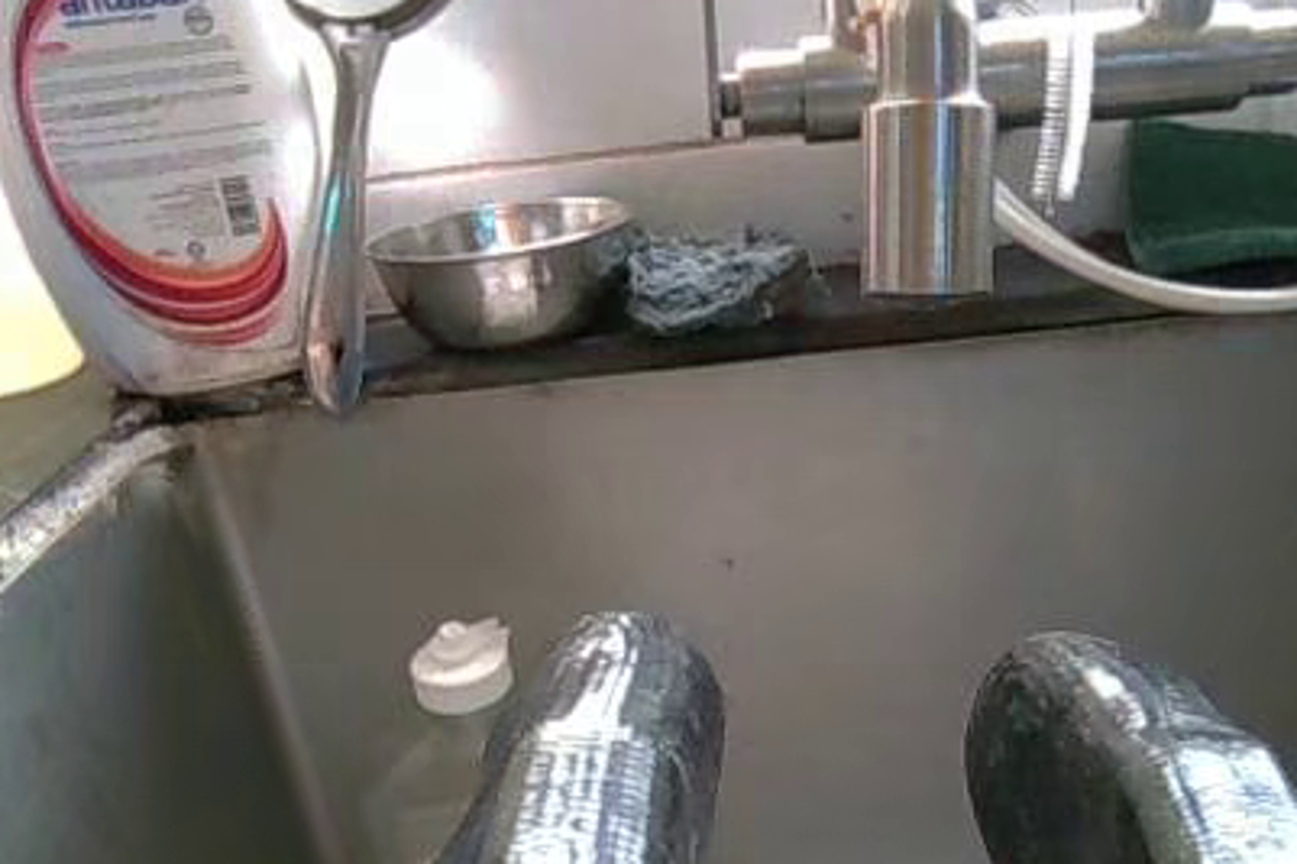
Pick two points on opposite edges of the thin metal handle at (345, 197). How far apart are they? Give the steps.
Physical size ≈ 11.7 cm
Opposite edges: (330, 412), (358, 27)
Size in the image = √((358 − 330)² + (412 − 27)²) = 386 px
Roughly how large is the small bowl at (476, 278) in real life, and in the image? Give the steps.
Physical size ≈ 7.2 cm
Opposite edges: (385, 286), (617, 266)
Size in the image = √((617 − 385)² + (286 − 266)²) = 233 px
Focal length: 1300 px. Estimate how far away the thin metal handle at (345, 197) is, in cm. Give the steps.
Distance from the camera = focal length × physical size ÷ size in the image = 1300 × 11.7 ÷ 386 = 39.4 cm
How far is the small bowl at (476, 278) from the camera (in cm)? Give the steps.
Distance from the camera = focal length × physical size ÷ size in the image = 1300 × 7.2 ÷ 233 = 40.2 cm
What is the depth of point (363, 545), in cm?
43.3
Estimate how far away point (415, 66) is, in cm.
41.6
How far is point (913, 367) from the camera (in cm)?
41.1
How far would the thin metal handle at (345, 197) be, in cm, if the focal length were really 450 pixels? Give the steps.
Distance from the camera = focal length × physical size ÷ size in the image = 450 × 11.7 ÷ 386 = 13.6 cm
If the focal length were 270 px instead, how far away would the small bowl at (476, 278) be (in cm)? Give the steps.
Distance from the camera = focal length × physical size ÷ size in the image = 270 × 7.2 ÷ 233 = 8.3 cm
